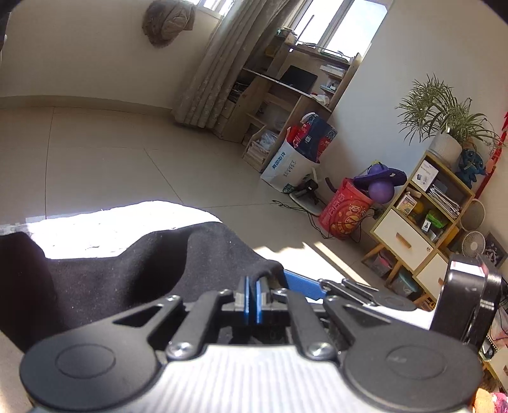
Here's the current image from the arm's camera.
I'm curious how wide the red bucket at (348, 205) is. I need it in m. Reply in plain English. Around 0.23 metres across.
